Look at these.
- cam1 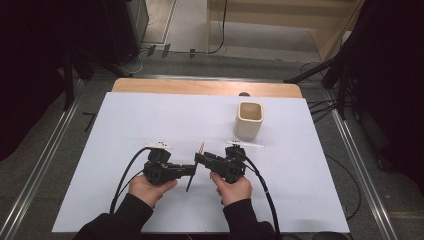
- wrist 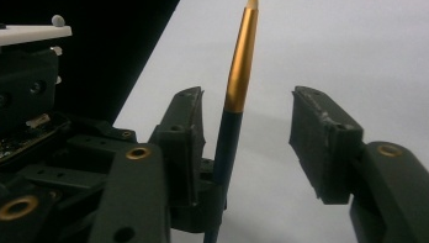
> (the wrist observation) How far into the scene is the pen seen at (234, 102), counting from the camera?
Somewhere near 3.7 in.
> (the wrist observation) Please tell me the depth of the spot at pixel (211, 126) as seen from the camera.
Somewhere near 10.6 in.
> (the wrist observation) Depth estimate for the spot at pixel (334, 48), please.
The spot at pixel (334, 48) sits about 8.0 in away.
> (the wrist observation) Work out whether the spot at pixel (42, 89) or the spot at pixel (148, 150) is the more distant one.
Farther: the spot at pixel (42, 89)
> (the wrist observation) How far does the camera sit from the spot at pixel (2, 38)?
Roughly 5.0 in.
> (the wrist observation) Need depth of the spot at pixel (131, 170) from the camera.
Estimated at 2.7 in.
